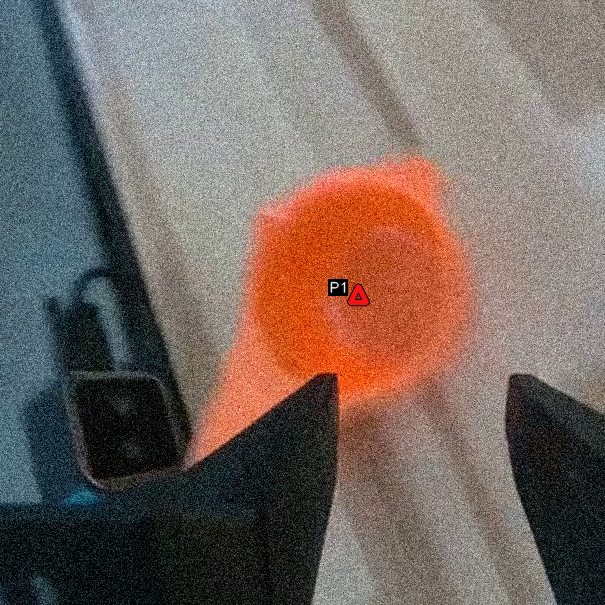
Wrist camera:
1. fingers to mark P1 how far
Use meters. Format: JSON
{"answer_m": 0.091}
